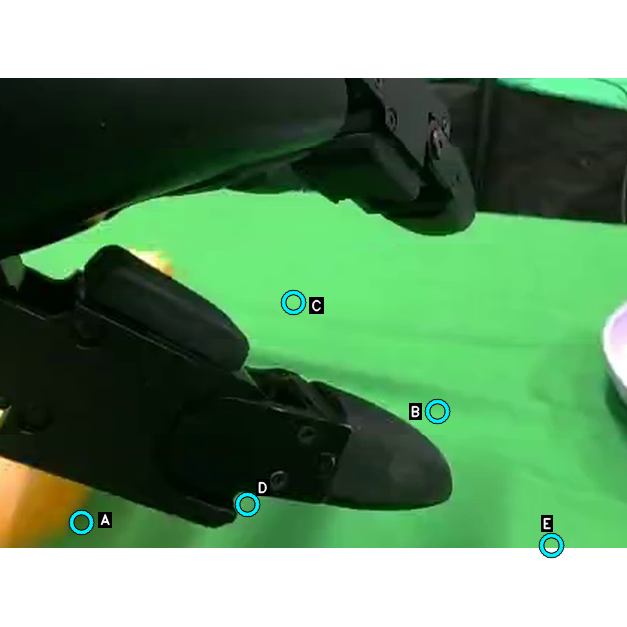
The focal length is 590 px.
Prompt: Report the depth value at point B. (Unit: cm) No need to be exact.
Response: Its depth is about 27 cm.

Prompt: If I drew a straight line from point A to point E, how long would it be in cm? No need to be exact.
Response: approx 16 cm

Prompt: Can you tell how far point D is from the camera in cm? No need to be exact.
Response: I'd estimate 22 cm.

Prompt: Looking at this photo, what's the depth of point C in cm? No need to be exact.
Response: Its depth is about 38 cm.

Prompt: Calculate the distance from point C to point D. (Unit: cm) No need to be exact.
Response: That's roughly 18 cm.

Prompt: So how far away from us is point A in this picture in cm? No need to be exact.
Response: I'd say 22 cm.

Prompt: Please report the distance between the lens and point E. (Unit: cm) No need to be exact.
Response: It's roughly 20 cm from the lens.

